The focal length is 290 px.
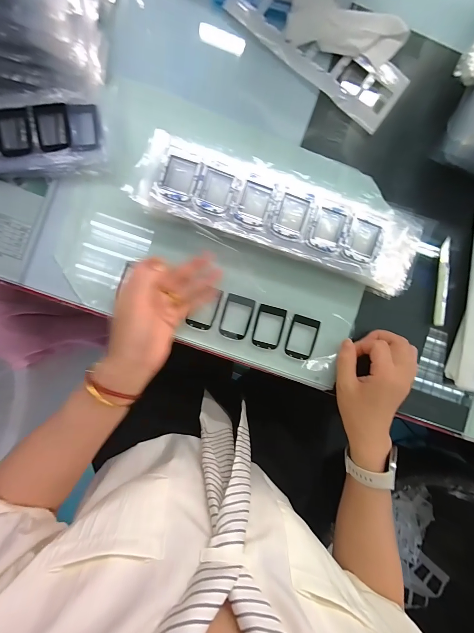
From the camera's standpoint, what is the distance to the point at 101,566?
0.199 metres

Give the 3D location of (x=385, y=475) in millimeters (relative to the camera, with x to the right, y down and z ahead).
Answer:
(164, 175, 322)

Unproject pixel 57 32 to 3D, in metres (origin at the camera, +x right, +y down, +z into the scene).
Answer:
(-0.167, -0.264, 0.272)

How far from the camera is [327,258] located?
31.6 cm

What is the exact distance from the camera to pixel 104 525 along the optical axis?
0.731ft

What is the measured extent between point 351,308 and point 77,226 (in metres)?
0.346

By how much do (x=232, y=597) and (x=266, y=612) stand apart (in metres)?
0.024

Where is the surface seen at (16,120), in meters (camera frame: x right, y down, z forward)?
(-0.242, -0.214, 0.320)

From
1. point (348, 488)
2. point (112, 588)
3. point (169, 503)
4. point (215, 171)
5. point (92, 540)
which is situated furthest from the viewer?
point (348, 488)

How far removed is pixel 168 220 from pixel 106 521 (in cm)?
27.4

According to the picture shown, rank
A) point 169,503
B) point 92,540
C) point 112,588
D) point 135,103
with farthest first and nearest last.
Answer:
point 135,103
point 169,503
point 92,540
point 112,588

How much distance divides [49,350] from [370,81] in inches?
25.82

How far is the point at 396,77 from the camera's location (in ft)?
1.201

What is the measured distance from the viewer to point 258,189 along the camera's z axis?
1.006 ft

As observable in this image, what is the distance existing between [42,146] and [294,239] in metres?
0.296

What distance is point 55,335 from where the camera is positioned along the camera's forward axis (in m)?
0.554

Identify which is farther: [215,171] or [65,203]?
[65,203]

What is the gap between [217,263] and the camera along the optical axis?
0.331 m

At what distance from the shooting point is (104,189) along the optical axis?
1.120ft

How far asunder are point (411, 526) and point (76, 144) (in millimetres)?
1193

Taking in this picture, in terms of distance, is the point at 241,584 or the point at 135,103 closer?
the point at 241,584

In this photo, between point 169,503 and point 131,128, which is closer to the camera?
point 169,503

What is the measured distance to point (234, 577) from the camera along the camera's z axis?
0.204 m
